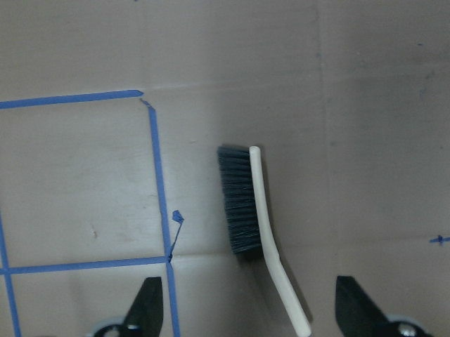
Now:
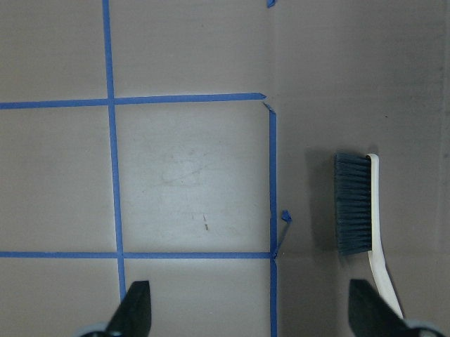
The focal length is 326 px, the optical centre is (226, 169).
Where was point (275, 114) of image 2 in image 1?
[154, 110]
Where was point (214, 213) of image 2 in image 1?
[102, 219]
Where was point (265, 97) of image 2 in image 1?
[142, 93]
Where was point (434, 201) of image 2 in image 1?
[324, 190]
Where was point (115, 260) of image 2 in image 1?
[2, 276]
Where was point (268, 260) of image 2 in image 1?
[163, 264]
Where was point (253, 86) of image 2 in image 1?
[130, 83]
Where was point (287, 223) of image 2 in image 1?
[180, 224]
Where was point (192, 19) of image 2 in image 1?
[60, 16]
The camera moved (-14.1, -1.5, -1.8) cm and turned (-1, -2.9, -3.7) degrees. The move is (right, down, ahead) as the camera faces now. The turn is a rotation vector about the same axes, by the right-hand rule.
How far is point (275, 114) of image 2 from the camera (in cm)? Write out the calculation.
Same point in image 1: (154, 110)
Lens distortion: small
Corrected for the turn = (154, 110) rotated by (1, 2.9, 3.7) degrees = (175, 101)
Parallax in x = 175 − 275 = -100 px
Pixels from centre = 175 − 226 = -51 px
Depth = (focal length × move right − pixels from centre × move ahead) / parallax = (326 × (-14.1) − (-51) × (-1.8)) / (-100) = (-4596.6 − 91.8) / (-100) = -4688.4 / (-100) = 46.9 cm
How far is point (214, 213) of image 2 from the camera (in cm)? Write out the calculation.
Same point in image 1: (102, 219)
Lens distortion: small
Corrected for the turn = (102, 219) rotated by (1, 2.9, 3.7) degrees = (118, 205)
Parallax in x = 118 − 214 = -96 px
Pixels from centre = 118 − 226 = -108 px
Depth = (focal length × move right − pixels from centre × move ahead) / parallax = (326 × (-14.1) − (-108) × (-1.8)) / (-96) = (-4596.6 − 194.4) / (-96) = -4791 / (-96) = 49.9 cm
